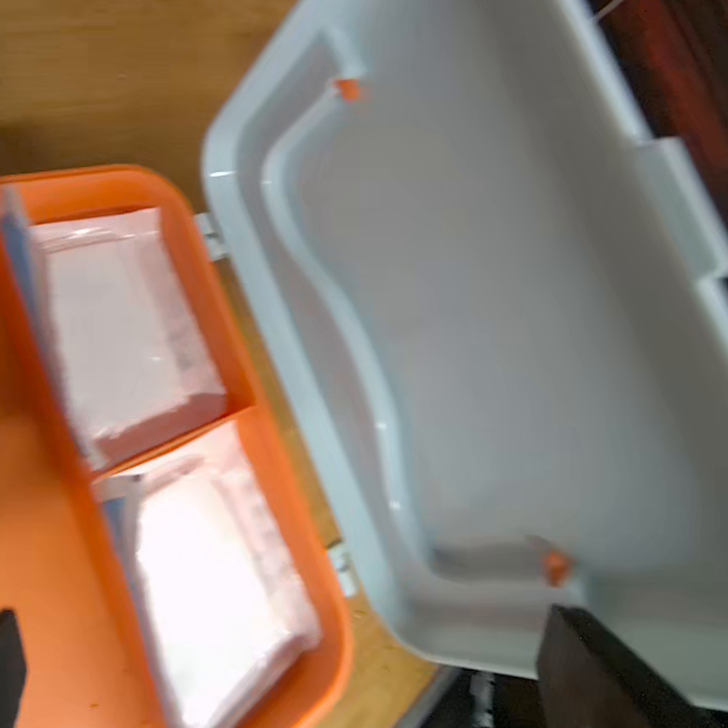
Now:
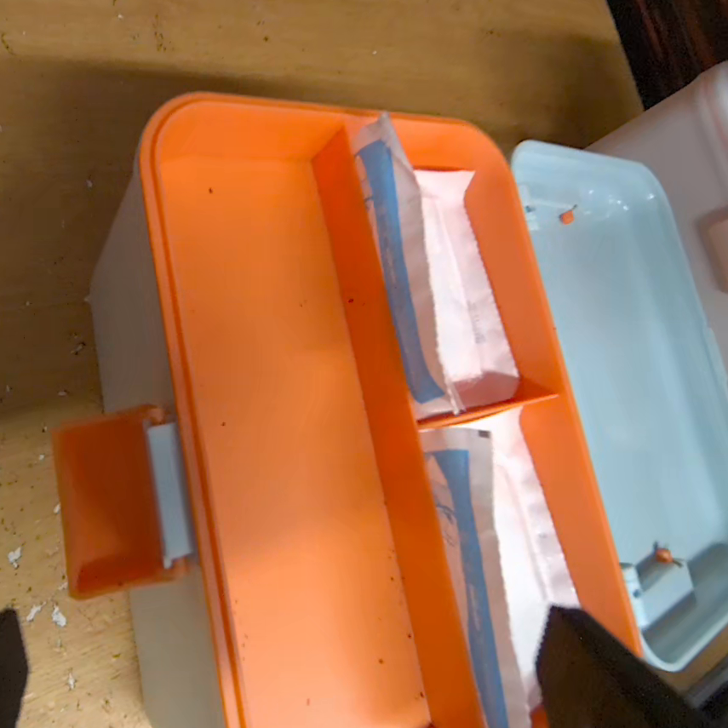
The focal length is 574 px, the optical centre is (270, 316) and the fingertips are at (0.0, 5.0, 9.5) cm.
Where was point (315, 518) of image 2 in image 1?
[7, 589]
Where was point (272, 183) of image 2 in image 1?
out of view
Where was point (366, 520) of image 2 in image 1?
[67, 575]
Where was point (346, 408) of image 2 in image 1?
[36, 472]
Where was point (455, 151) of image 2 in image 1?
[130, 193]
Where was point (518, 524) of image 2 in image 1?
[237, 531]
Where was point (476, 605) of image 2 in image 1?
[154, 636]
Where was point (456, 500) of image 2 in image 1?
[121, 545]
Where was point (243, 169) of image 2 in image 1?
out of view
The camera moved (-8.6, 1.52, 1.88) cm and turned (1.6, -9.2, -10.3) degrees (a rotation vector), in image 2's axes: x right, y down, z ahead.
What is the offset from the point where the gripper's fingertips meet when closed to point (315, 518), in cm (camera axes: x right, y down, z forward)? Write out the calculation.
Match in image 1: (7, 589)
Lens distortion: small
With the camera's turn undone = (7, 589) rotated by (-1.6, 9.2, 10.3) degrees = (66, 550)
Parallax in x = 66 - 315 = -249 px
Pixels from centre = 66 - 270 = -204 px
Depth = (focal length * move right - pixels from centre * move ahead) / parallax = (574 * (-8.6) - (-204) * 1.88) / (-249) = (-4936.4 - (-383.52)) / (-249) = -4552.88 / (-249) = 18.3 cm
Right of the camera ≈ 1.4 cm
Down from the camera ≈ 6.0 cm
Offset = (right, down, depth) - fingertips = (1.4, 6.0, 18.3) - (0.0, 5.0, 9.5) = (1.4, 1.0, 8.8) cm
Would the fingertips close on that exact spot? no
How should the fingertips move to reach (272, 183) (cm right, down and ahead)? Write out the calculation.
Match in image 1: out of view, so can't triangulate
Depth by eye ≈ 21.0 cm
Right of the camera ≈ 0.1 cm
Down from the camera ≈ -4.6 cm
Offset = (right, down, depth) - fingertips = (0.1, -4.6, 21.0) - (0.0, 5.0, 9.5) = (0.1, -9.6, 11.5) cm
Would the fingertips close on that exact spot? no
